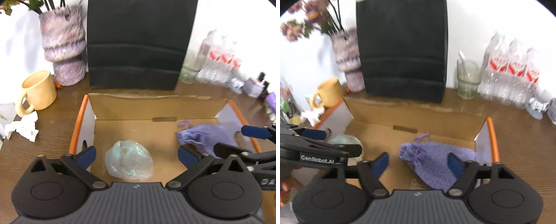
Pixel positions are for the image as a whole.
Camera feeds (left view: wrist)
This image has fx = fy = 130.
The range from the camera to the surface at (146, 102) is 9.8 inches.
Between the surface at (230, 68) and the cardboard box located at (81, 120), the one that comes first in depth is the cardboard box located at (81, 120).
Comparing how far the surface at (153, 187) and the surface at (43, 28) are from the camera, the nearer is the surface at (153, 187).
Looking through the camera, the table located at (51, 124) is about 9.9 inches away.
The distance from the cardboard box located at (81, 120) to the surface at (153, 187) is 6.2 inches.
